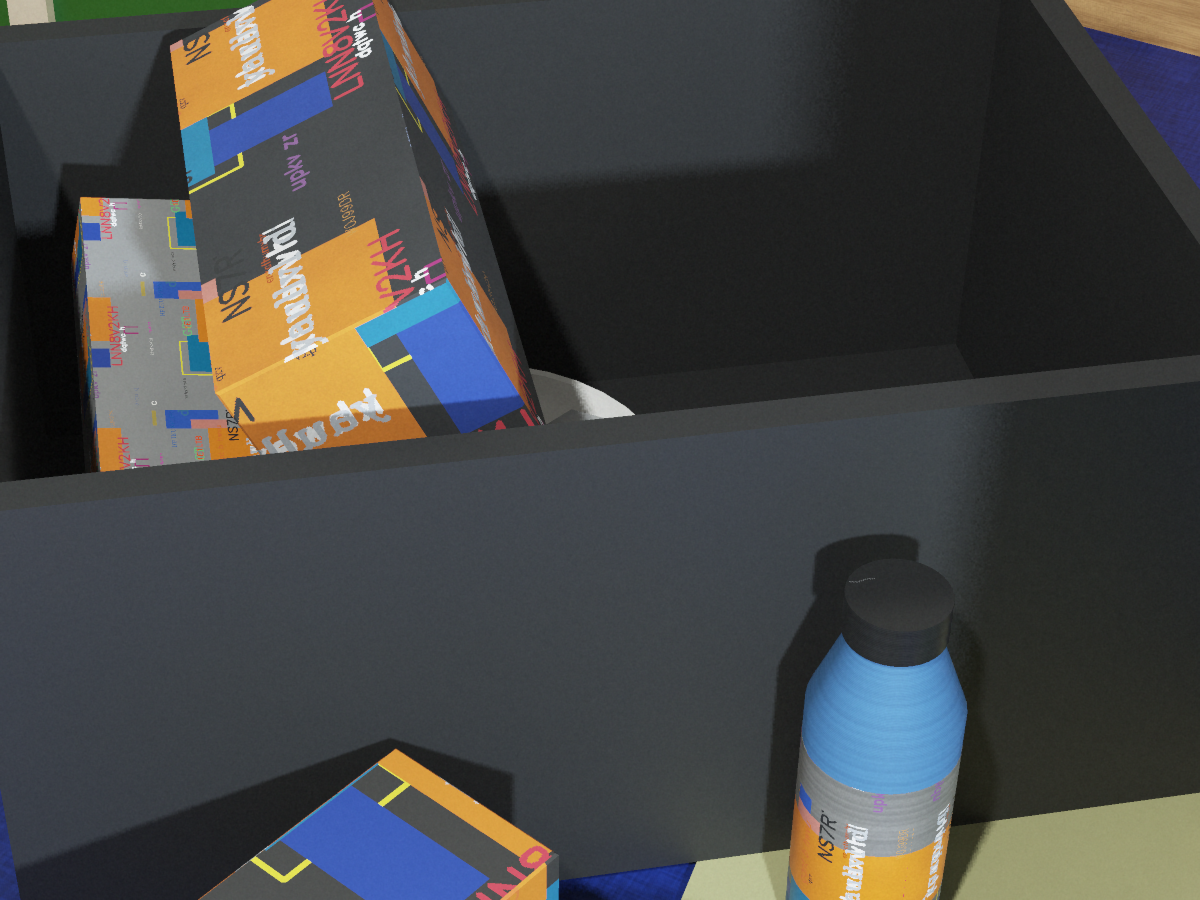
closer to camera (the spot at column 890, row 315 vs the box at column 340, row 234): the box at column 340, row 234
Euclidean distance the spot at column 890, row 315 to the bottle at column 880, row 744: 12.8 inches
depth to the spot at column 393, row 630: 27.6 inches
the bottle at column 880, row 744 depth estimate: 27.2 inches
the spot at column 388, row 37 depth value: 31.3 inches
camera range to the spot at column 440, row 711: 28.5 inches
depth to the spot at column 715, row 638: 28.7 inches
